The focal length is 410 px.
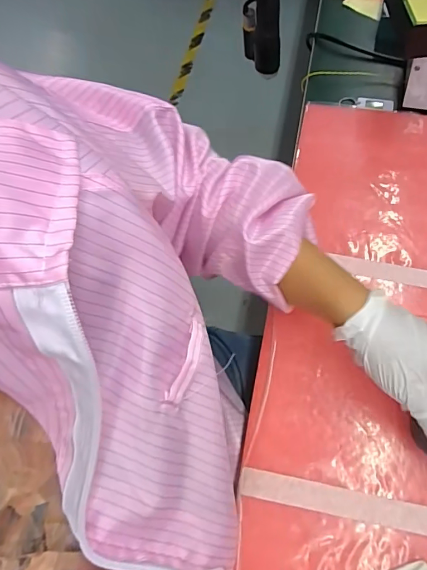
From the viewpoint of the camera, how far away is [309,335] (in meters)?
0.39

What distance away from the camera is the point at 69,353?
0.599 ft

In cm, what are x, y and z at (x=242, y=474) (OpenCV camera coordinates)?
(3.3, 15.3, 36.7)

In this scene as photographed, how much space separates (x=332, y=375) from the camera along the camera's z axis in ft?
1.22

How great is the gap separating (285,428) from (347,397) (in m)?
0.06

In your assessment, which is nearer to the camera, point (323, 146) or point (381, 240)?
point (381, 240)

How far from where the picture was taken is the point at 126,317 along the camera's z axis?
0.23 metres

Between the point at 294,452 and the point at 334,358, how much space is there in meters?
0.09

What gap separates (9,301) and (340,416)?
285mm

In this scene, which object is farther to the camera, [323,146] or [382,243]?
[323,146]

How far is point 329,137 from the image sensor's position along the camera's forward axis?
18.49 inches

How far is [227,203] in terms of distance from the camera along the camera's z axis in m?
0.34

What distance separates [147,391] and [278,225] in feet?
0.49

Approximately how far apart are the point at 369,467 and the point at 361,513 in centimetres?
3.3

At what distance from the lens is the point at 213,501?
25.5 cm

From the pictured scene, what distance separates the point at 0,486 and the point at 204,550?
112 mm

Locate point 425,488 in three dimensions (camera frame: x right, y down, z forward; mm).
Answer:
(177, 164, 323)

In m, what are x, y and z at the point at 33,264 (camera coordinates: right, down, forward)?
(-0.059, -0.010, 0.169)

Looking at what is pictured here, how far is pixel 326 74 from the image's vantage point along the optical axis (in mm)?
517

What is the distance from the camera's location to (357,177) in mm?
442
